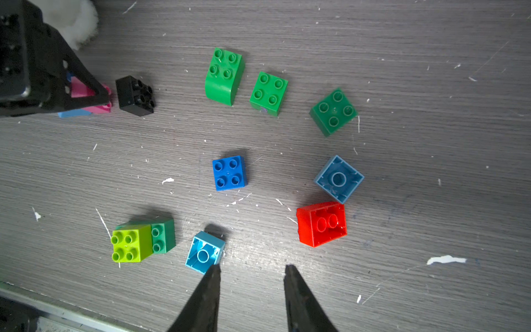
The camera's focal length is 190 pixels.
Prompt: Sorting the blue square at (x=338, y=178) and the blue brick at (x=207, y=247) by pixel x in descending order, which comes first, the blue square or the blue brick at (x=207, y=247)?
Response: the blue square

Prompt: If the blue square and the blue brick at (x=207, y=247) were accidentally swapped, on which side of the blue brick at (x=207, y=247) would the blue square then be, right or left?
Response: left

